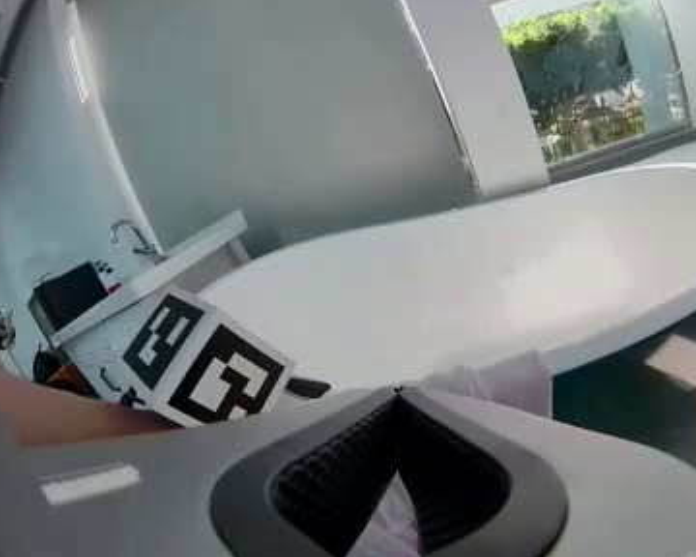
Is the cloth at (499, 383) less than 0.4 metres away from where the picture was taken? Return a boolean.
true
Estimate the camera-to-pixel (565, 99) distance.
0.787 metres
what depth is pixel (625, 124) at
0.735 metres
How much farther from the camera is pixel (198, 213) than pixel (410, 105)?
0.476 metres
